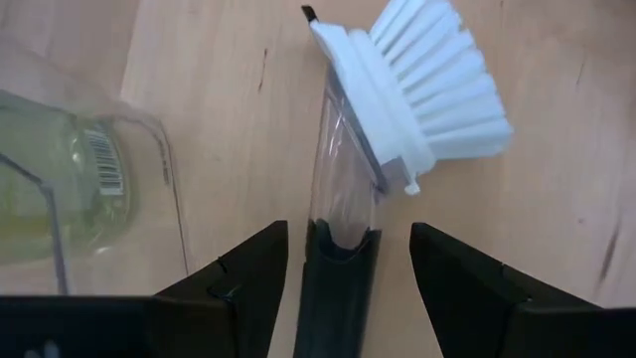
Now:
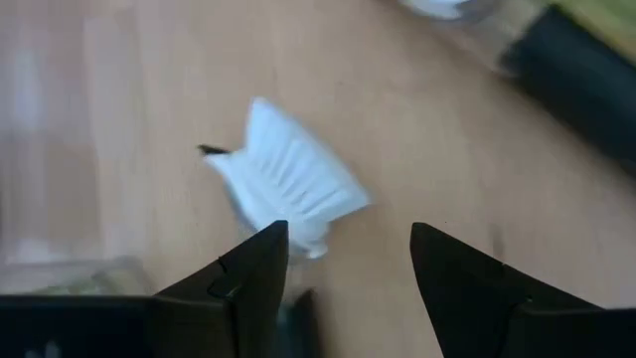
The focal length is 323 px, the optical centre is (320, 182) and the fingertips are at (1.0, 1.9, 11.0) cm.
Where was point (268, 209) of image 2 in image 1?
[380, 110]
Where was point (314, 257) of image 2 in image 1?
[410, 193]
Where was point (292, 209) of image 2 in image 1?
[417, 124]
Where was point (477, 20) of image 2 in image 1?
out of view
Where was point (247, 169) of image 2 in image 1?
[370, 55]
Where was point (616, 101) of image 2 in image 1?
out of view
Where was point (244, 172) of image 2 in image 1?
[365, 58]
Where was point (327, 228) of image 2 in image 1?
[434, 165]
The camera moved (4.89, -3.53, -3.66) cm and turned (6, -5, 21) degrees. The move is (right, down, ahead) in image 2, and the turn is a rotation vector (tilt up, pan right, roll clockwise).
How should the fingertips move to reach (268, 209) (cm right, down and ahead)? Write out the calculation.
Same point in image 1: (380, 110)
Lens distortion: small
With the camera's turn undone = (380, 110) rotated by (-6, 5, -21) degrees = (384, 122)
Shift in x = 384 - 268 = 116 px
Pixels from centre = 384 - 320 = 64 px
Depth = (focal length · move right - pixels from centre · move ahead) / shift = (323 · 4.89 - 64 · (-3.66)) / 116 = (1579.47 - (-234.24)) / 116 = 1813.71 / 116 = 15.6 cm
Right of the camera = (x - centre x) · depth / focal length = (268 - 320) · 15.6 / 323 = -2.5 cm
Down from the camera = (y - centre y) · depth / focal length = (209 - 182) · 15.6 / 323 = 1.3 cm
From the fingertips = (right, down, depth) - fingertips = (-2.5, 1.3, 15.6) - (1.0, 1.9, 11.0) = (-3.5, -0.6, 4.6) cm
Would the fingertips close on that exact spot? no
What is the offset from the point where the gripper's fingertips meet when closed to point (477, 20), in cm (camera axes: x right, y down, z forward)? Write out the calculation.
Same point in image 1: out of view, so can't triangulate
Estimated depth ≈ 15.7 cm
Right of the camera = (x - centre x) · depth / focal length = (477 - 320) · 15.7 / 323 = 7.6 cm
Down from the camera = (y - centre y) · depth / focal length = (20 - 182) · 15.7 / 323 = -7.9 cm
From the fingertips = (right, down, depth) - fingertips = (7.6, -7.9, 15.7) - (1.0, 1.9, 11.0) = (6.6, -9.8, 4.7) cm
Would the fingertips close on that exact spot? no
